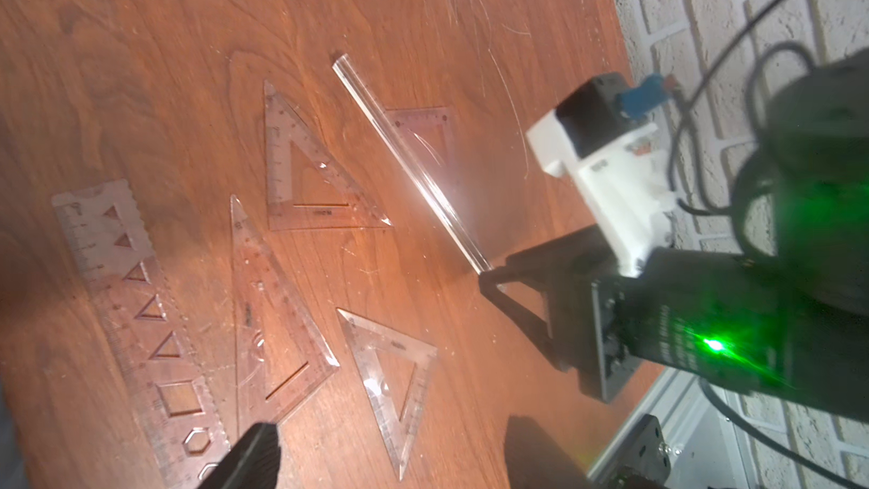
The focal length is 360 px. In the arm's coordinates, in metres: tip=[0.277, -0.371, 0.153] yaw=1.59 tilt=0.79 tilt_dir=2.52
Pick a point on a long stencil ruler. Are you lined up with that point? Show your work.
Long stencil ruler: at (136, 320)
Spot straight below the gripper: (277, 344)
Offset right in the picture ≈ -0.069 m
Offset up in the picture ≈ 0.017 m
Picture right, in the arm's axes = (cos(yaw), sin(yaw)) = (cos(1.59), sin(1.59)) = (-0.019, 1.000)
Picture up, in the arm's axes = (-sin(yaw), cos(yaw)) = (-1.000, -0.019)
Move = offset right · picture right + offset up · picture up = -0.069 · (-0.019, 1.000) + 0.017 · (-1.000, -0.019) = (-0.016, -0.069) m
Goal = tip + move = (0.277, -0.371) + (-0.016, -0.069) = (0.261, -0.440) m
Distance to move = √((-0.016)² + (-0.069)²) = 0.071 m
Lined up (within 0.02 m)? 0.071 ≥ 0.02, so no
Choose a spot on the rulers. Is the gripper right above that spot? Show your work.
Rulers: at (273, 320)
Spot straight below the gripper: (277, 344)
Offset right in the picture ≈ -0.003 m
Offset up in the picture ≈ 0.013 m
Picture right, in the arm's axes = (cos(yaw), sin(yaw)) = (cos(1.59), sin(1.59)) = (-0.019, 1.000)
Picture up, in the arm's axes = (-sin(yaw), cos(yaw)) = (-1.000, -0.019)
Move = offset right · picture right + offset up · picture up = -0.003 · (-0.019, 1.000) + 0.013 · (-1.000, -0.019) = (-0.013, -0.003) m
Goal = tip + move = (0.277, -0.371) + (-0.013, -0.003) = (0.264, -0.374) m
Distance to move = √((-0.013)² + (-0.003)²) = 0.013 m
Lined up (within 0.02 m)? 0.013 < 0.02, so yes
